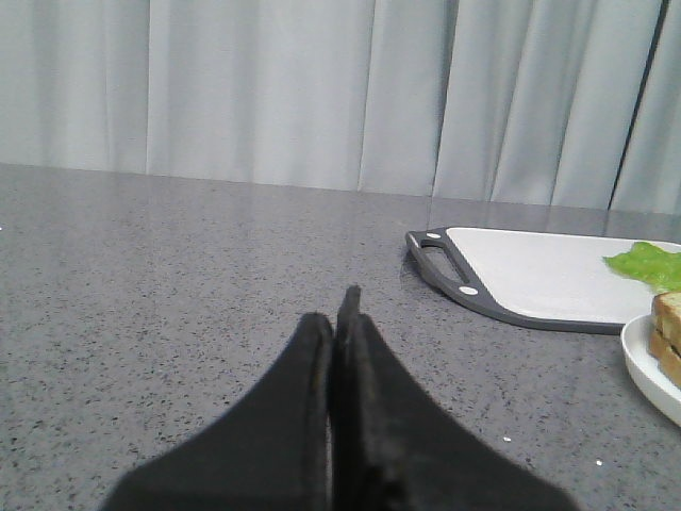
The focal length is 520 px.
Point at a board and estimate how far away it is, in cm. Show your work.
Pixel: (532, 272)
Opposite edges: (420, 271), (650, 289)
Apparent size = √((650 − 420)² + (289 − 271)²) = 231 px
True size ≈ 20.9 cm
Depth = focal length × true size ÷ apparent size = 520 × 20.9 ÷ 231 = 47.0 cm
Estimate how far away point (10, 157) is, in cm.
76.2
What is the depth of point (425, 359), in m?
0.337
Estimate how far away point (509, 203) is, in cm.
80.0
